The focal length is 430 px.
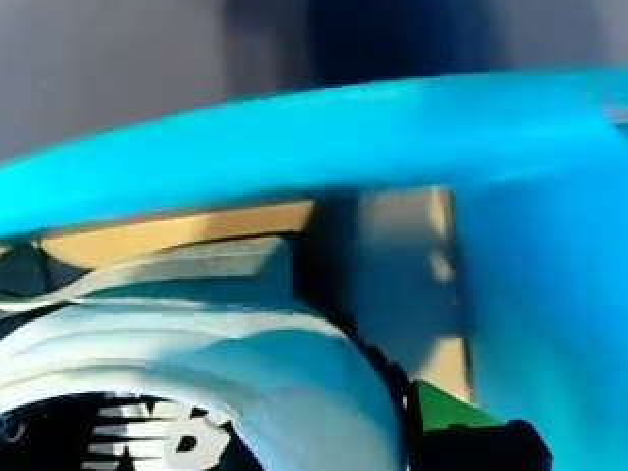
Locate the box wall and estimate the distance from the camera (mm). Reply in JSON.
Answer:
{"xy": [350, 136], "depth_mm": 48}

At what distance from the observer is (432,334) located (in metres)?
0.182

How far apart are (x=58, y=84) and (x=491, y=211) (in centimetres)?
22.4

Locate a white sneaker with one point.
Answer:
[144, 332]

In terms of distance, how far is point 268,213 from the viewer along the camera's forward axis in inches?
7.28

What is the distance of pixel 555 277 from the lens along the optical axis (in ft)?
0.260

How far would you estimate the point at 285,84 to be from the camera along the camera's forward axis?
0.184m

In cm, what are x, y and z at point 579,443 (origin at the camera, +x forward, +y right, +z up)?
(7.1, 5.4, -4.6)

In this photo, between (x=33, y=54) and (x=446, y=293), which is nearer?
(x=446, y=293)

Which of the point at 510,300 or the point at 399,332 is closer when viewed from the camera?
the point at 510,300

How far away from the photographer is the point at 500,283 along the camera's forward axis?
125 mm

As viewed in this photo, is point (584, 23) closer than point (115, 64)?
Yes

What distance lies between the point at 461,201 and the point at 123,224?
0.495ft

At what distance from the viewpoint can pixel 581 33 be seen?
16.3 centimetres

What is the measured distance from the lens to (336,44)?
0.179 meters

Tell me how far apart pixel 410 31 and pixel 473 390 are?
16.6cm

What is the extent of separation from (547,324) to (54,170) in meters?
0.101

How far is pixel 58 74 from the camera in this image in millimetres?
199

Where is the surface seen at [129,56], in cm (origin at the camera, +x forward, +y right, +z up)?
(19.2, -9.6, 8.7)
